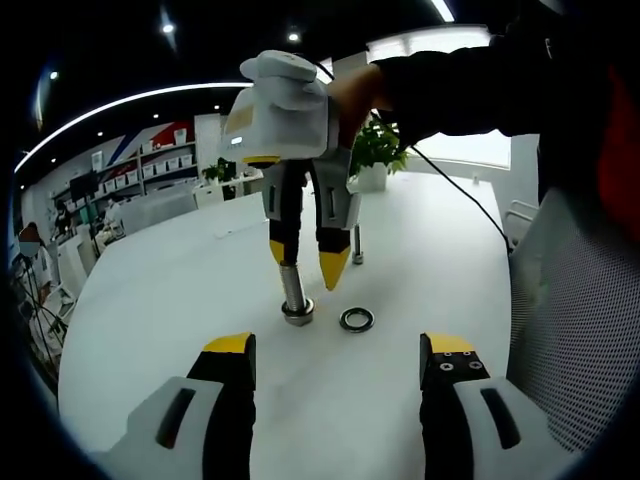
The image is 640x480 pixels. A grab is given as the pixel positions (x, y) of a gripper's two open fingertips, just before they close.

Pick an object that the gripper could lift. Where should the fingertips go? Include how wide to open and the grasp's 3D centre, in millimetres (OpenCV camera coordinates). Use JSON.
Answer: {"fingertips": [[276, 290], [311, 289]], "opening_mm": 36, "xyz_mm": [-36, 44, 201]}

